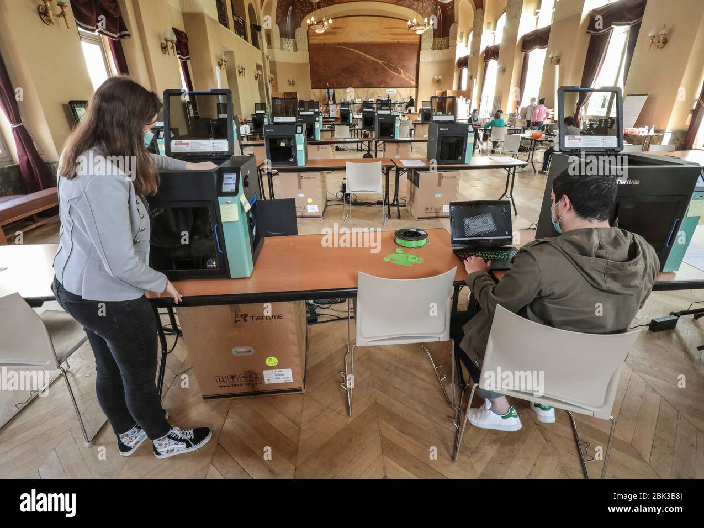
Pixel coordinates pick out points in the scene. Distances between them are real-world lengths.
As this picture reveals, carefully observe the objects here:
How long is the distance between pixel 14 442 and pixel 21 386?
14.8 inches

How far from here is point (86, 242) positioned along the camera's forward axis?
1.09m

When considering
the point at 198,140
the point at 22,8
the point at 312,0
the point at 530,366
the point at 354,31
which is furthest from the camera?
the point at 354,31

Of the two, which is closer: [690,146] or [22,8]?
[22,8]

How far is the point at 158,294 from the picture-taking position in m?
1.37

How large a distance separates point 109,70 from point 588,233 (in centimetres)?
841

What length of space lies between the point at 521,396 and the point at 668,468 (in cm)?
81

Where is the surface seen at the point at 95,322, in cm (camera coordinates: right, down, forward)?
(-87, 20, 119)

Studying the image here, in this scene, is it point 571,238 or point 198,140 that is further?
point 198,140

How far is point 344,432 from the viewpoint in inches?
66.3

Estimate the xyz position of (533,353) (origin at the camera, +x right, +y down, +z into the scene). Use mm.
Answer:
(620, 307, 1202)

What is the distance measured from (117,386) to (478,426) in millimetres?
1618

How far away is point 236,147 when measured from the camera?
5855 millimetres

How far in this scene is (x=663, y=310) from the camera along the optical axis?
256cm

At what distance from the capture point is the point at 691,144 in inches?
257

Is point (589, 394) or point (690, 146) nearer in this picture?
point (589, 394)

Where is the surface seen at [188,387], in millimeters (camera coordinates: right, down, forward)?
(-920, 695, 1971)

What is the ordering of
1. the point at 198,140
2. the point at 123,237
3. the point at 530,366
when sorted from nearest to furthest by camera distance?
the point at 123,237
the point at 530,366
the point at 198,140

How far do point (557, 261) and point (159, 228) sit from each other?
1432 millimetres

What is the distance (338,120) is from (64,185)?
13178 millimetres

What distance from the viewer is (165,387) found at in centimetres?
197

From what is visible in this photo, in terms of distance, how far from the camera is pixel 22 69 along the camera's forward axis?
4408 millimetres

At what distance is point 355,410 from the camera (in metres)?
1.80
